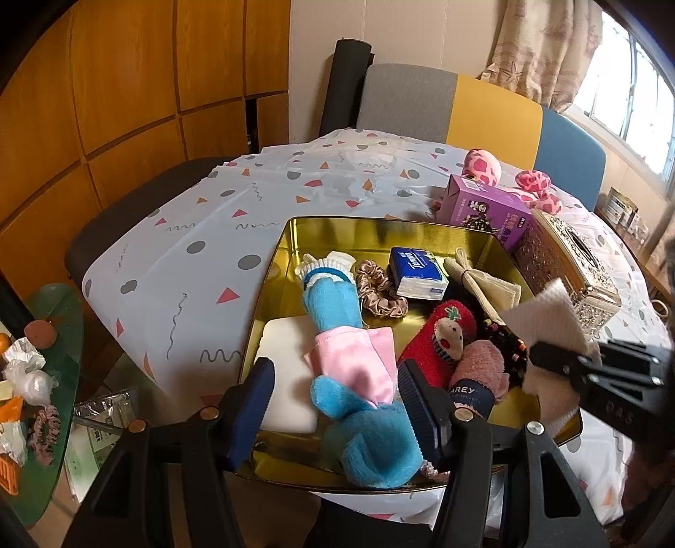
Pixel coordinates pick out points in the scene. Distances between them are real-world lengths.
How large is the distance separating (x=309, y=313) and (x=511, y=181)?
2.622ft

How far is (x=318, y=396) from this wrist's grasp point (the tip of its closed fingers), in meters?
0.03

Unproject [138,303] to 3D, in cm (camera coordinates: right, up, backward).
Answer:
(-25.5, -1.2, -26.5)

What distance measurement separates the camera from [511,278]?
10.45 inches

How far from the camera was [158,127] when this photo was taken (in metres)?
0.57

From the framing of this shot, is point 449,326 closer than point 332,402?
No

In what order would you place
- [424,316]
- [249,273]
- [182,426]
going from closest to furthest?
[182,426] → [424,316] → [249,273]

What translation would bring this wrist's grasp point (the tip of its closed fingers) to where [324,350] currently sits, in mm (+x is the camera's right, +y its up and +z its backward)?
(-7, 0, -29)

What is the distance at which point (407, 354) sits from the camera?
0.21 metres

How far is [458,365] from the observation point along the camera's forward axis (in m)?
0.20

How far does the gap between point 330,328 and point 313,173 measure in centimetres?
44.6

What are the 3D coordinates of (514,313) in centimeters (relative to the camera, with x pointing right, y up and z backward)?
(13.4, -1.4, -16.0)

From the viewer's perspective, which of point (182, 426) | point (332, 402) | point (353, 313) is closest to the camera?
point (182, 426)

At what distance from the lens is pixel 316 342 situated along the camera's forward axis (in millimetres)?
163

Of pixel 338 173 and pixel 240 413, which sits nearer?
pixel 240 413

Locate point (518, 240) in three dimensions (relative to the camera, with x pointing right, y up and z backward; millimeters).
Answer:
(261, 76, -297)

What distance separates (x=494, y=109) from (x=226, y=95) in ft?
3.55

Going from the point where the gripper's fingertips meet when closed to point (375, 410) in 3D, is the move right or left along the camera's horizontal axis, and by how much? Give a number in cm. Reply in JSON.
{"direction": "right", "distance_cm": 2.4}

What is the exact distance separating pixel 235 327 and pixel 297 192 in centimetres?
30.8

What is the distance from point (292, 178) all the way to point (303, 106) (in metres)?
1.08

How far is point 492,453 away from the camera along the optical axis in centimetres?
5.3

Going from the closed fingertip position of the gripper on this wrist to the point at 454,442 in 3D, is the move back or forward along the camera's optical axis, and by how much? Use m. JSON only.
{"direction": "back", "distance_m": 0.066}

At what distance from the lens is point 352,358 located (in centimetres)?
16.2

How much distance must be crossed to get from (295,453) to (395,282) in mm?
190

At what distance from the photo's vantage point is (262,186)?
48.0 centimetres

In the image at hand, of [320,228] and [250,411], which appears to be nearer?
[250,411]

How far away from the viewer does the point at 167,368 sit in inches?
8.61
